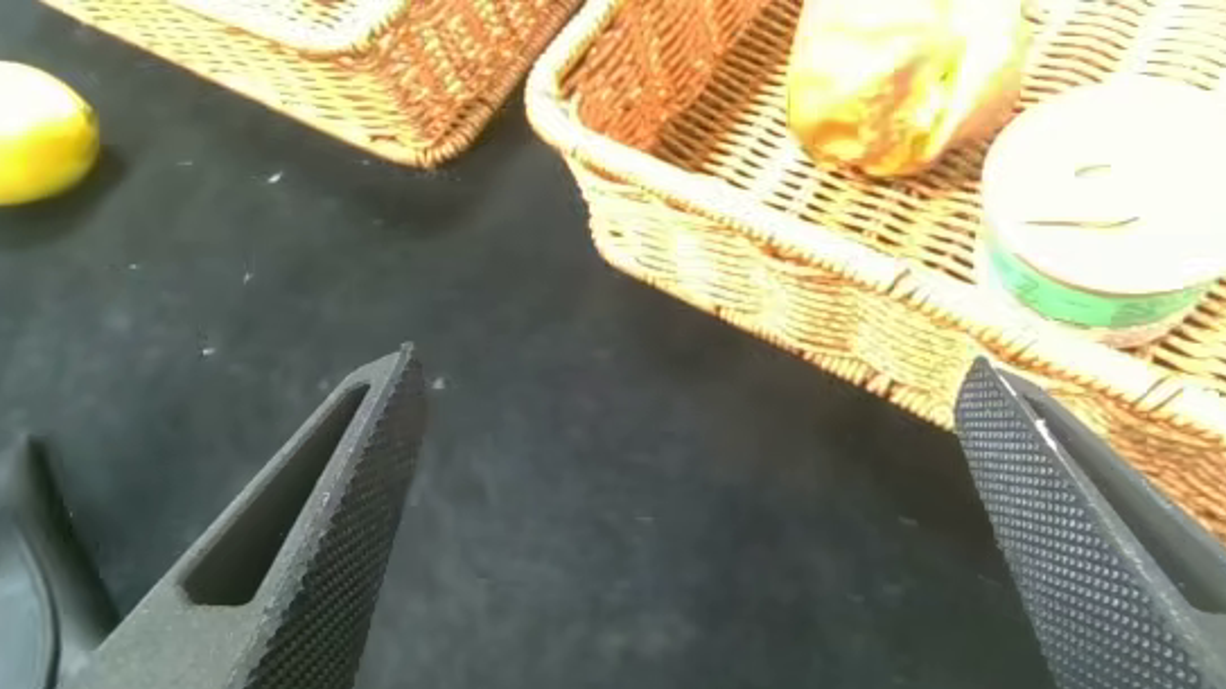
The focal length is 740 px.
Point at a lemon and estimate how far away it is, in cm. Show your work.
Location: (5, 120)
Edge pixels: (9, 64), (9, 204)
Span in pixels = 204 − 64 = 140 px
Actual span ≈ 6.7 cm
Depth = focal length × actual span / span in pixels = 740 × 6.7 / 140 = 35.4 cm
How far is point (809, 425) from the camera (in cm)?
23.0
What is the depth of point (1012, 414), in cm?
10.9
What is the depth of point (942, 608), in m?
0.20
